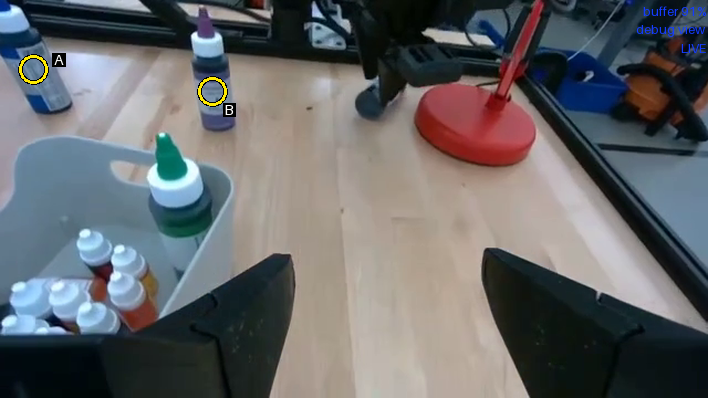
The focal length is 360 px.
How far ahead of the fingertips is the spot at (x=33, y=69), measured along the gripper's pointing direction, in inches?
10 inches

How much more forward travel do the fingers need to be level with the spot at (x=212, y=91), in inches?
11 inches

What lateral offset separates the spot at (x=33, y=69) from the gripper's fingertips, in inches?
Left by 12 inches

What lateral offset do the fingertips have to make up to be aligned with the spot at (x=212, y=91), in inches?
Left by 6 inches

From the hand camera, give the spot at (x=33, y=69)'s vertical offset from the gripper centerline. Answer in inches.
Up by 2 inches

